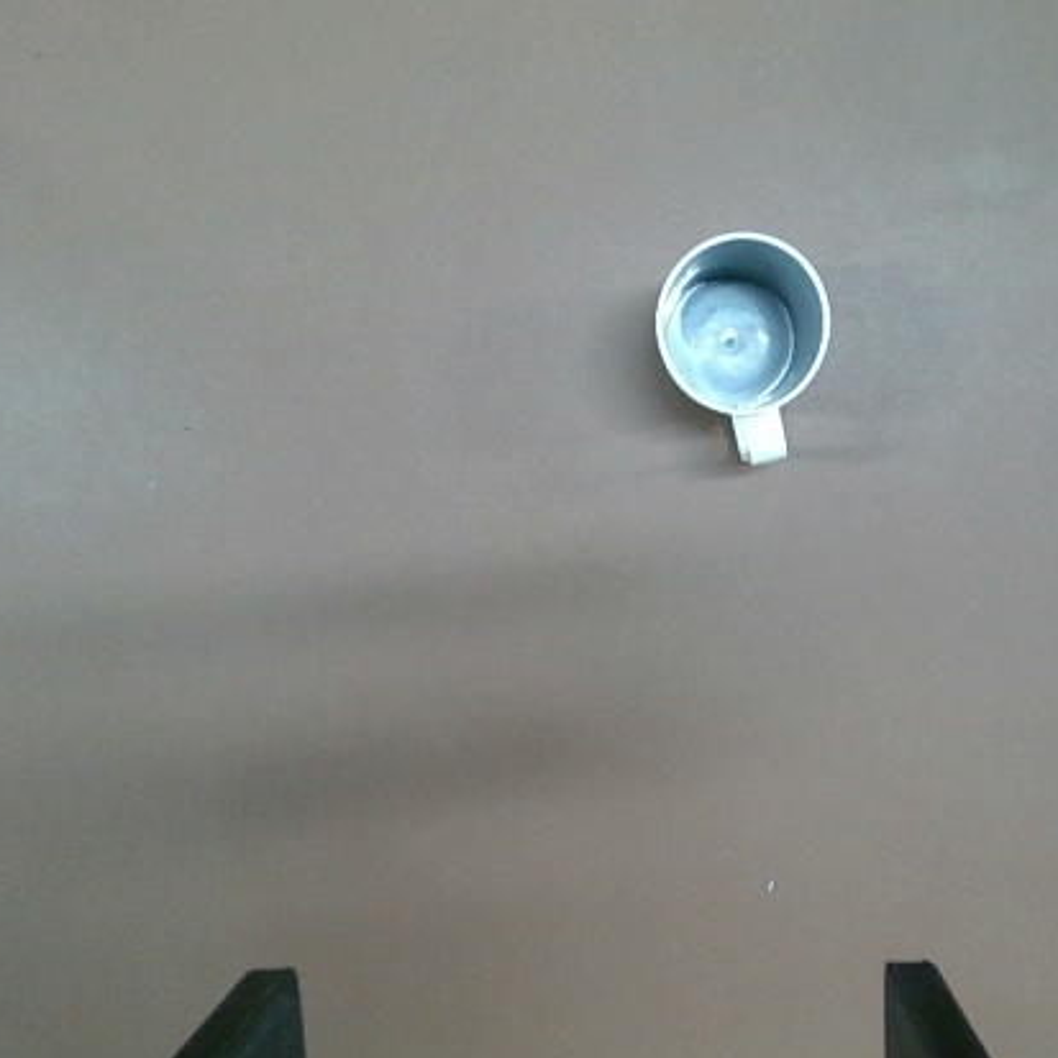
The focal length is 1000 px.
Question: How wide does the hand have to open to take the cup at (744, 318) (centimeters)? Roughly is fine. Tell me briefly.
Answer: Width-wise, the cup at (744, 318) comes in at 9 centimeters.

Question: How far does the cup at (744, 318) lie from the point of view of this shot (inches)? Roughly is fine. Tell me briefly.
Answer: The cup at (744, 318) is at a depth of 21 inches.

